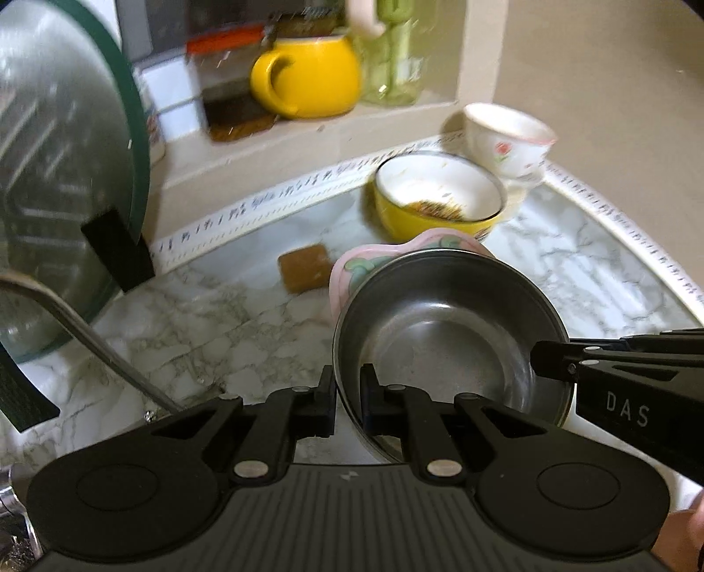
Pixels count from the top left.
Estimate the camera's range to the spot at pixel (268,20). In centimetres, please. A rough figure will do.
20 centimetres, roughly.
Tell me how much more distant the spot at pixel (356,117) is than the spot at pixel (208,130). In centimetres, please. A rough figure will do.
Just about 4 centimetres.
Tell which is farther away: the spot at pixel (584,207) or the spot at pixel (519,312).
The spot at pixel (584,207) is the more distant one.
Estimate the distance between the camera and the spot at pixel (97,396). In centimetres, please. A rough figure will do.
Roughly 23 centimetres.
